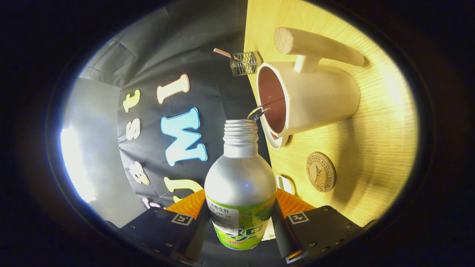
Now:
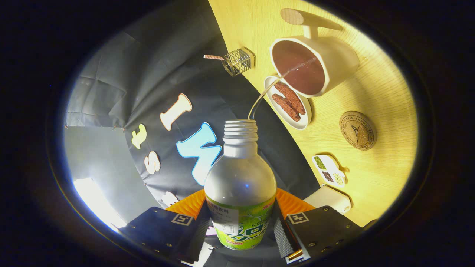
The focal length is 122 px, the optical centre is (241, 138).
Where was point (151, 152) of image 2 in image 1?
[136, 119]
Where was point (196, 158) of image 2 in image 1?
[174, 138]
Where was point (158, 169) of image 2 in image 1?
[136, 137]
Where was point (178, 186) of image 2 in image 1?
[148, 159]
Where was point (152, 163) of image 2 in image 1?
[133, 129]
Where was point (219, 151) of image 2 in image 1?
[197, 139]
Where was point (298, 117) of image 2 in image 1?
[276, 136]
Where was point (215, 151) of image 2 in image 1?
[193, 138]
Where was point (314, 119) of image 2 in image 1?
[289, 144]
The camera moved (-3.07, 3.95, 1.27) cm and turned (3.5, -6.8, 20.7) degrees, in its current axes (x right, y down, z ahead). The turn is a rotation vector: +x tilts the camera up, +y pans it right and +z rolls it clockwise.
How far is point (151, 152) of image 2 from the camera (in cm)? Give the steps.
Match in image 1: (136, 119)
Lens distortion: too large to triangulate
Estimated depth ≈ 76.2 cm
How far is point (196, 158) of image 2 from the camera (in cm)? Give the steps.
Match in image 1: (174, 138)
Lens distortion: too large to triangulate
Estimated depth ≈ 66.7 cm
